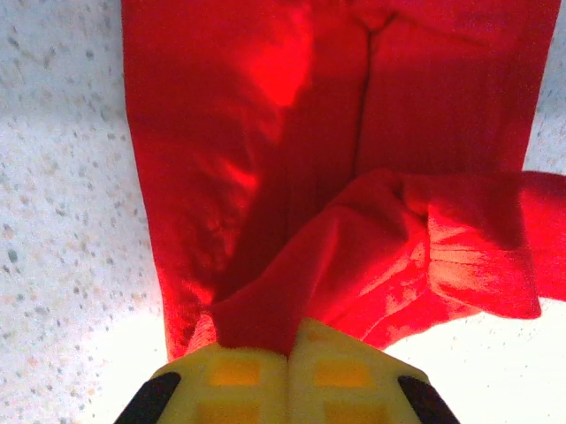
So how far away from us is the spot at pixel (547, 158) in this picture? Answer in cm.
25.4
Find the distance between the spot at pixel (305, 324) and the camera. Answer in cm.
8.4
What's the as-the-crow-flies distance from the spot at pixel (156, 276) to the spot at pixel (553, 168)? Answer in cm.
28.9
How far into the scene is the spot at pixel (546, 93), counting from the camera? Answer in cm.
23.7
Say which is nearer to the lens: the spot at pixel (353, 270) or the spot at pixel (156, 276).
spot at pixel (353, 270)
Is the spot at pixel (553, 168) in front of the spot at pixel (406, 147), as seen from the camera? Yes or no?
No.
